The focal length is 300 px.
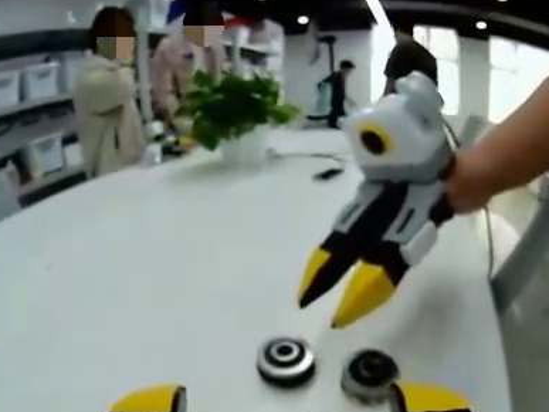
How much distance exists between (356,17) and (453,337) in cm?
571.2

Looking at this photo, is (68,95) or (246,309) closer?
(246,309)

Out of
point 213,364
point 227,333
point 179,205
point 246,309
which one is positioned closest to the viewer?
point 213,364

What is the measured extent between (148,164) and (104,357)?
981 millimetres

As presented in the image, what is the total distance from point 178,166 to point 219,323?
0.834 metres

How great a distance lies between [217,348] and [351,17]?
577.3 centimetres

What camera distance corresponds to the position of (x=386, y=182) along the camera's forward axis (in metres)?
0.248

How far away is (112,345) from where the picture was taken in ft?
0.747

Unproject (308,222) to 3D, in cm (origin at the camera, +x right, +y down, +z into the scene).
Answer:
(5.3, 2.5, 47.2)

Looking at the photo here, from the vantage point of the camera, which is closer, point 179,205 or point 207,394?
point 207,394

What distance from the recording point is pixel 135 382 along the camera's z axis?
190 millimetres

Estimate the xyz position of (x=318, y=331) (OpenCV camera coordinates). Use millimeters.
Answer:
(38, 108, 243)

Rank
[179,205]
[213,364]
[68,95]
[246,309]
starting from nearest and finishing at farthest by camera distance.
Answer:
[213,364], [246,309], [179,205], [68,95]

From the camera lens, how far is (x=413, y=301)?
0.270 meters

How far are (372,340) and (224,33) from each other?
395.3cm

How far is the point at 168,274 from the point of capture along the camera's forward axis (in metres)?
0.345

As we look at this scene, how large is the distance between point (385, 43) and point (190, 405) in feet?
18.386

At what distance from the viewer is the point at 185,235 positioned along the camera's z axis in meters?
0.456

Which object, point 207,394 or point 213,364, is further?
point 213,364

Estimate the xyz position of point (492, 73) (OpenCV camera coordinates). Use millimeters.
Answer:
(3603, -2411, 3756)

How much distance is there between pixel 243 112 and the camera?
2.659 ft

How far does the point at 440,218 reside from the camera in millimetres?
201

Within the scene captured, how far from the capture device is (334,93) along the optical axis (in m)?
2.128
